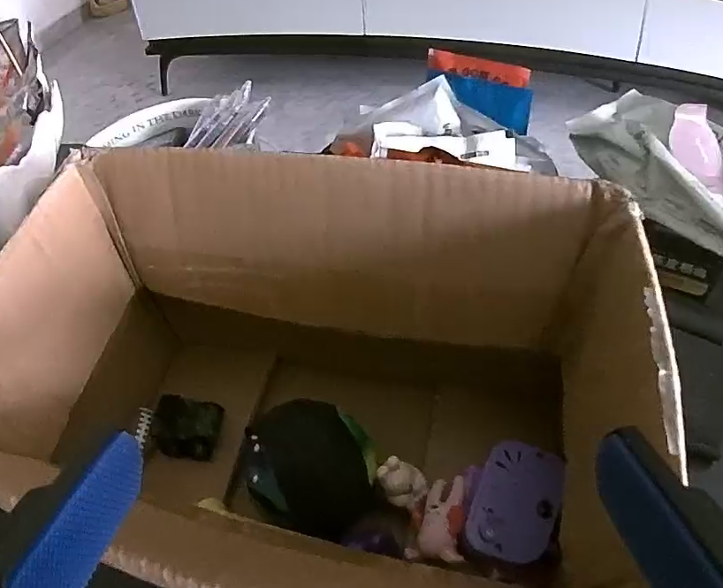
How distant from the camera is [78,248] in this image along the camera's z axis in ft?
0.716

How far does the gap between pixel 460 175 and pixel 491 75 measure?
0.169 metres

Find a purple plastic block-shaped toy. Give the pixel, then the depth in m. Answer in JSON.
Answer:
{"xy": [512, 504], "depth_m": 0.215}

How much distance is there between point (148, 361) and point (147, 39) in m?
1.396

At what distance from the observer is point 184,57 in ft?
5.453

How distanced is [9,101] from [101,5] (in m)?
2.496

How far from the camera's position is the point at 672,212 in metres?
0.264

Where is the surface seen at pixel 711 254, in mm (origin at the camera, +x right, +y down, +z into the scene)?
(220, -22, 291)

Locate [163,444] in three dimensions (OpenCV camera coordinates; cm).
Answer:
(-10.3, 7.9, 26.3)

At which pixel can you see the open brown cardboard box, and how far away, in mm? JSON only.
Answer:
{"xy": [359, 256], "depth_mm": 209}

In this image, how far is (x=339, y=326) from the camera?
0.752ft

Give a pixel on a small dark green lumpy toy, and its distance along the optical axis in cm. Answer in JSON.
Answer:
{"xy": [189, 426], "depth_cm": 26.0}

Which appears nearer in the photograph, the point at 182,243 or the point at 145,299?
the point at 182,243

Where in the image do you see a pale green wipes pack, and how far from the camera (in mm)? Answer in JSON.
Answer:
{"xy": [693, 186], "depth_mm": 247}

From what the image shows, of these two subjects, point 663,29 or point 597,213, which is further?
point 663,29

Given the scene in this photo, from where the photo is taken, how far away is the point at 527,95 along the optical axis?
30.4 cm

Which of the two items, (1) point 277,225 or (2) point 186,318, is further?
(2) point 186,318

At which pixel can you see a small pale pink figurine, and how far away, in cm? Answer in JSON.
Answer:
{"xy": [438, 510], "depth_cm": 22.2}

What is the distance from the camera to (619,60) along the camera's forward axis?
1057 mm

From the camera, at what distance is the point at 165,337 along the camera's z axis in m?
0.293

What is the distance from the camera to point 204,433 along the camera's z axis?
0.842 feet

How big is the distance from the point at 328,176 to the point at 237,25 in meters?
1.271
